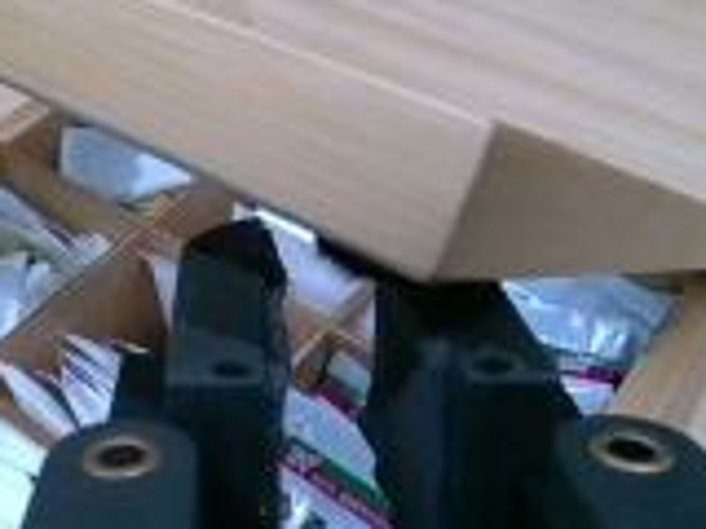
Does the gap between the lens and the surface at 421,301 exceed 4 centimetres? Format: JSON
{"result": true}

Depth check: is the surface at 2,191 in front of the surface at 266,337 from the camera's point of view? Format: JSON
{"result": false}

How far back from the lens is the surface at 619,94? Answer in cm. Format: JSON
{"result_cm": 44.5}

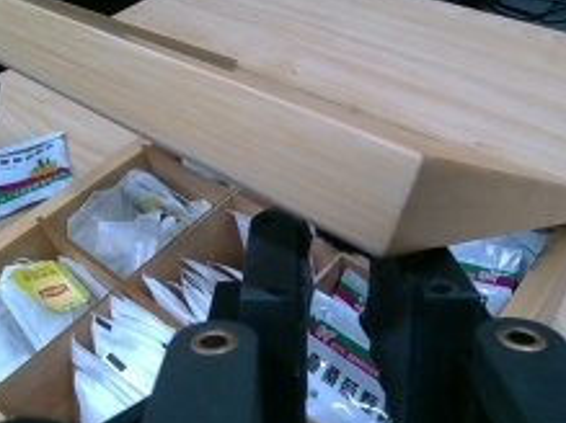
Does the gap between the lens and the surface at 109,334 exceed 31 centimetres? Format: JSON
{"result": false}

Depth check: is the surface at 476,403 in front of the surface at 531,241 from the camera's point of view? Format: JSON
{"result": true}

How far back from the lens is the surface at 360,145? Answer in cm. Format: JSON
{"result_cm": 7.0}

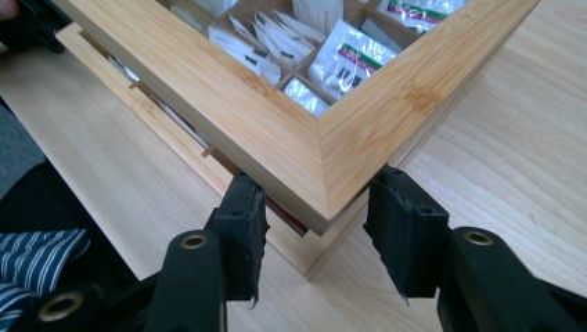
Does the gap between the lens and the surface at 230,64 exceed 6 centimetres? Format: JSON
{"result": true}

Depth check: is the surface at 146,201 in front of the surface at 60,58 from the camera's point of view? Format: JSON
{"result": true}

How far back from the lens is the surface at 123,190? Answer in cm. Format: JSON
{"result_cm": 23.5}

